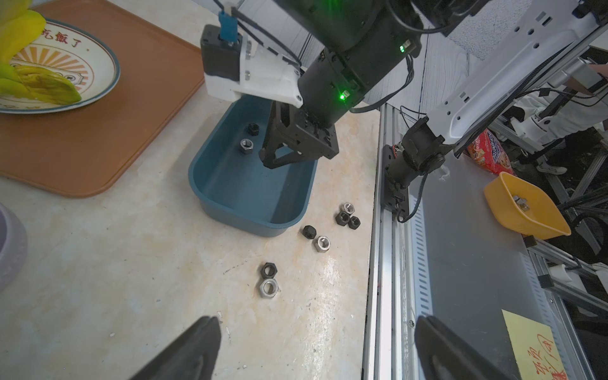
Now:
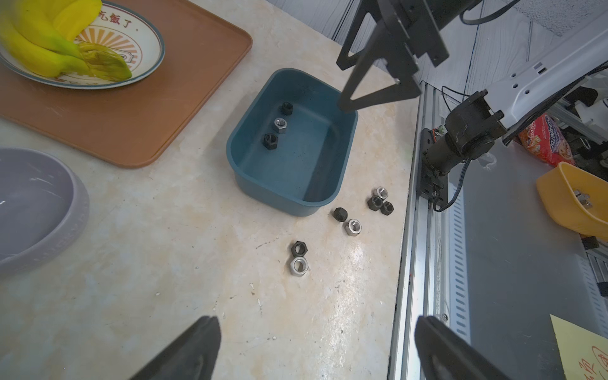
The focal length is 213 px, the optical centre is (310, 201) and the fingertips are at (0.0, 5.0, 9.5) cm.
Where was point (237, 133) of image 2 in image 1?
[200, 156]
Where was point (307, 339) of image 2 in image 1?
[279, 363]
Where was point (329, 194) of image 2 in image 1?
[296, 215]
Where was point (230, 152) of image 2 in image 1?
[192, 177]
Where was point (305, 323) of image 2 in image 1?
[277, 346]
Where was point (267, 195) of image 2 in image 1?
[233, 219]
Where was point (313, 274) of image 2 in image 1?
[283, 295]
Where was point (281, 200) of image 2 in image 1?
[248, 224]
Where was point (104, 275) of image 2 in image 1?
[46, 320]
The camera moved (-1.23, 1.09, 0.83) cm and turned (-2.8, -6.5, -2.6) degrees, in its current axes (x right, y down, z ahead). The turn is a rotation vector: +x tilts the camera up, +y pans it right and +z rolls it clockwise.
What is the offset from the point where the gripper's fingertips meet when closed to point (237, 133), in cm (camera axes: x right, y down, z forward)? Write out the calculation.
Match in image 1: (200, 156)
Lens distortion: small, but non-square pixels can throw off triangulation
Depth by eye: about 29.0 cm
Right of the camera: about -10.1 cm
Down from the camera: about -8.6 cm
From the fingertips = (right, down, depth) - fingertips = (-10.1, -8.6, 29.0) - (0.0, 5.0, 9.5) = (-10.1, -13.6, 19.5) cm
Between the fingers? no
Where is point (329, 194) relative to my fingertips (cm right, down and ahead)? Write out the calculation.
Match in image 1: (296, 215)
Lens distortion: small, but non-square pixels can throw off triangulation
Depth by eye: about 30.4 cm
Right of the camera: about 2.7 cm
Down from the camera: about -0.8 cm
From the fingertips = (right, down, depth) - fingertips = (2.7, -0.8, 30.4) - (0.0, 5.0, 9.5) = (2.7, -5.8, 20.9) cm
Between the fingers? no
